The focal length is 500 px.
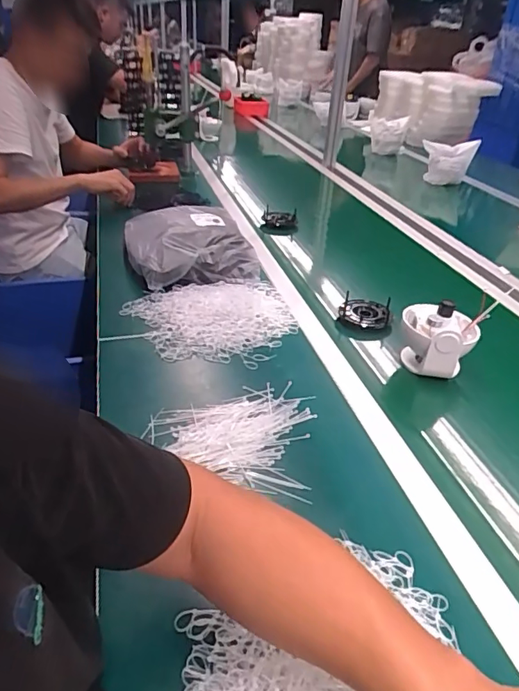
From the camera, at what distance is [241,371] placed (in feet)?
2.521

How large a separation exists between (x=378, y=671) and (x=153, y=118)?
1339 millimetres

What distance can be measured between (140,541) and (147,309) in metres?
0.613

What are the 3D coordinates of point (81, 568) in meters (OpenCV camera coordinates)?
(-0.117, 0.147, 0.326)

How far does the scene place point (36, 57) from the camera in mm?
1143

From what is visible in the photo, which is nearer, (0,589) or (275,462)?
(0,589)

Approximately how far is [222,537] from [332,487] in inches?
10.18

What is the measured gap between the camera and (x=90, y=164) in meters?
1.585

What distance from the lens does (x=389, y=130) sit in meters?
2.134

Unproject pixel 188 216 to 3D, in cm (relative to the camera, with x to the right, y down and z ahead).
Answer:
(-15.6, -28.2, 108.5)

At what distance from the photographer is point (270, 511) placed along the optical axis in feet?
1.228

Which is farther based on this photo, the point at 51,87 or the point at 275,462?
the point at 51,87

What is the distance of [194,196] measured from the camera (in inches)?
57.06

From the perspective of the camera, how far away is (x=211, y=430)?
2.104ft

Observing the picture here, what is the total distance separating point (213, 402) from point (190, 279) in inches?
14.90

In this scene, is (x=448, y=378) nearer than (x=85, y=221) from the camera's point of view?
Yes

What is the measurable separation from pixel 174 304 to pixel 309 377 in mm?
296

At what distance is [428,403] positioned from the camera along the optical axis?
30.77 inches

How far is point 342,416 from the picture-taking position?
2.291 feet

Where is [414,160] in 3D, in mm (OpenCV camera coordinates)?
(698, -830, 2230)

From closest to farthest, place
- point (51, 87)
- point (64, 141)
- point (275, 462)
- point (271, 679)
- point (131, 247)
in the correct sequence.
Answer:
point (271, 679) → point (275, 462) → point (131, 247) → point (51, 87) → point (64, 141)

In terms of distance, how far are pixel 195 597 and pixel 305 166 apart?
2137mm

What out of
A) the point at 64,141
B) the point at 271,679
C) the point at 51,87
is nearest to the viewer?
the point at 271,679
